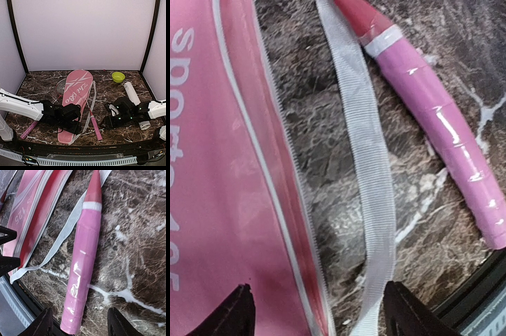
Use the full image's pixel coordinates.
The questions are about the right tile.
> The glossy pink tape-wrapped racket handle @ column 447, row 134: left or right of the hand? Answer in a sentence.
To grasp the glossy pink tape-wrapped racket handle @ column 447, row 134, the jaws have to slide right.
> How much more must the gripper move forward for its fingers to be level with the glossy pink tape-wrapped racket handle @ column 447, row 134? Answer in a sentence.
In the gripper's forward direction, the gap from the tips to the glossy pink tape-wrapped racket handle @ column 447, row 134 measures 5.9 cm.
